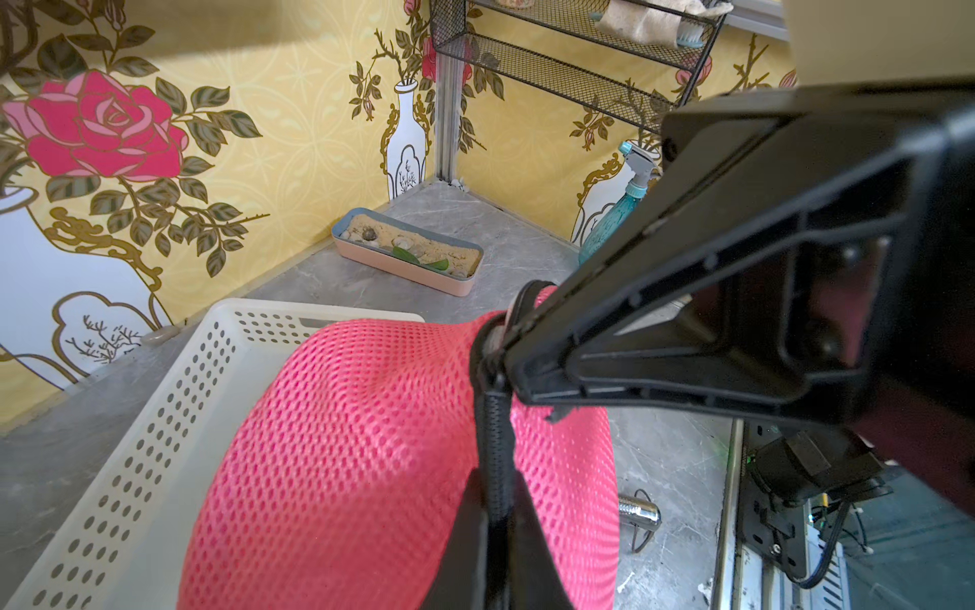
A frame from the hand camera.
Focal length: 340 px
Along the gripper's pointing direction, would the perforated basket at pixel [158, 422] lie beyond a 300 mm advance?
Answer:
Nope
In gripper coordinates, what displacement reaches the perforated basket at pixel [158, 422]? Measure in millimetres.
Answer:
left: 328, then down: 168, then forward: 185
